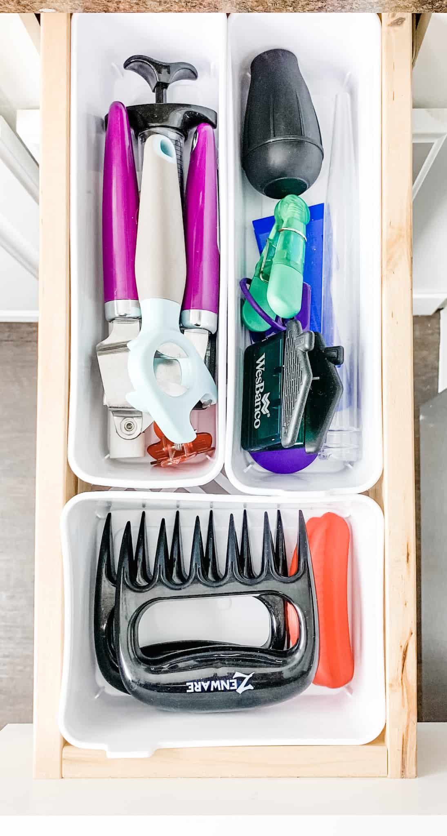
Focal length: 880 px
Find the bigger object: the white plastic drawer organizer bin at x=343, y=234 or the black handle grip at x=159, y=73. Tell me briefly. The white plastic drawer organizer bin, at its longest.
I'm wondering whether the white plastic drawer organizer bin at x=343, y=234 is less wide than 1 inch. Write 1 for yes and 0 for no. 0
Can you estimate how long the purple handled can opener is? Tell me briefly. About 7.9 inches, I think.
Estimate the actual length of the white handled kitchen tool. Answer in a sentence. I'd put the white handled kitchen tool at 6.7 inches.
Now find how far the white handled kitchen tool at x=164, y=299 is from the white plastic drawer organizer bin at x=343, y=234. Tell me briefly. 4.7 inches or so.
